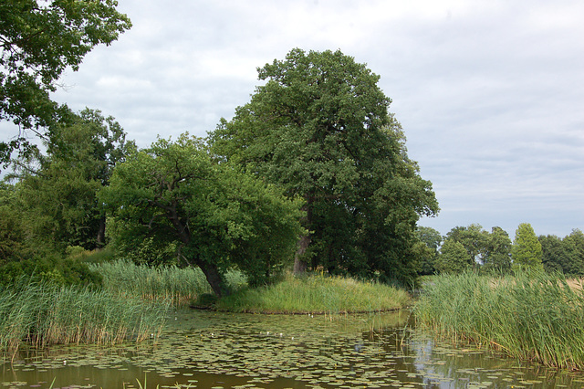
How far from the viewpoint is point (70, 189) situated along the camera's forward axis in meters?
47.0

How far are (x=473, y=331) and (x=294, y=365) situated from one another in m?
5.46

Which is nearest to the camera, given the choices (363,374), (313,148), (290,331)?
(363,374)

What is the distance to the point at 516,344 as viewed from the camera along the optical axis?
10047mm

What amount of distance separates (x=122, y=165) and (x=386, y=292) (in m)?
13.5

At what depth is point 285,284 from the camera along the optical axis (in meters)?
20.0

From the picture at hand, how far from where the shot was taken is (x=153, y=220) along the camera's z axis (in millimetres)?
19062

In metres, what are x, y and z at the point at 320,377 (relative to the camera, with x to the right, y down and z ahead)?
(0.49, 3.14, 8.10)

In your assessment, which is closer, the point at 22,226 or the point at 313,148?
the point at 22,226

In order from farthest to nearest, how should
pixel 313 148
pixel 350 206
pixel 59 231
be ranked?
pixel 59 231 → pixel 350 206 → pixel 313 148

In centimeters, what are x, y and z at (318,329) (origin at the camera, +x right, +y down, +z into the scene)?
(80, 412, 1445)

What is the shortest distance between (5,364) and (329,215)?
81.7 ft

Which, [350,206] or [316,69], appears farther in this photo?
[350,206]

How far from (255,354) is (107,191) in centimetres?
1051

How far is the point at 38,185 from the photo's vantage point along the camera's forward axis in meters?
48.4

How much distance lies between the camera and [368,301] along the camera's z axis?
67.6 ft

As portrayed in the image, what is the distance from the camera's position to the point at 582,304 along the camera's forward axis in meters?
9.05

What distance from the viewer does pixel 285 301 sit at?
746 inches

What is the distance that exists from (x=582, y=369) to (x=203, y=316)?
1205 cm

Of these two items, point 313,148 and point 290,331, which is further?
point 313,148

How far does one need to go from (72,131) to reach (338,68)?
33.2 meters

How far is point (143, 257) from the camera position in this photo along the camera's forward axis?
92.1ft

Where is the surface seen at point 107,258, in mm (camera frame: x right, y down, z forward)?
(-12368, 4306, 31578)
